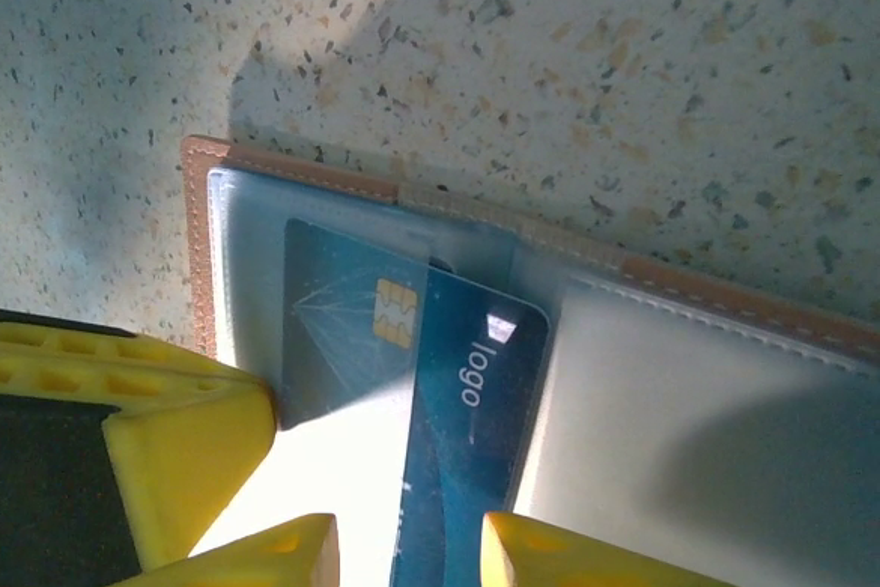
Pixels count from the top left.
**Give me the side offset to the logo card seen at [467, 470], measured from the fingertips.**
Close to 0.010 metres to the right.

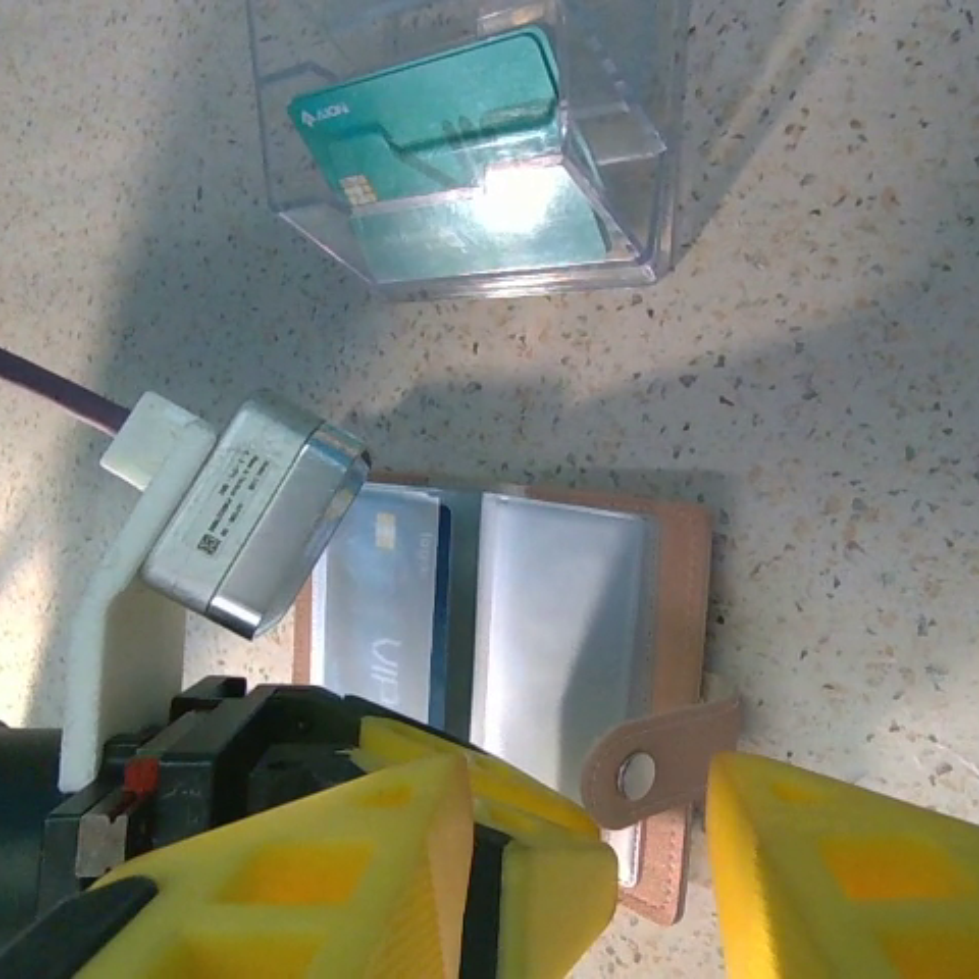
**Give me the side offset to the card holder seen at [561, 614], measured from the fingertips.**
Close to 0.006 metres to the left.

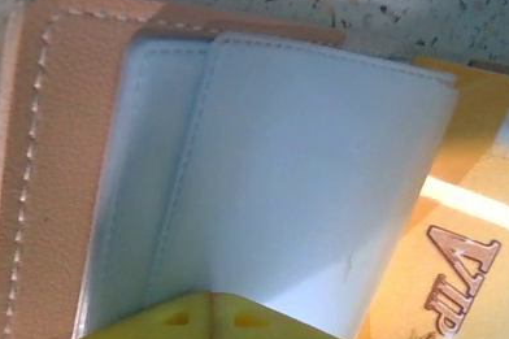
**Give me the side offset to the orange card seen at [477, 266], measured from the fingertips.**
Close to 0.059 metres to the right.

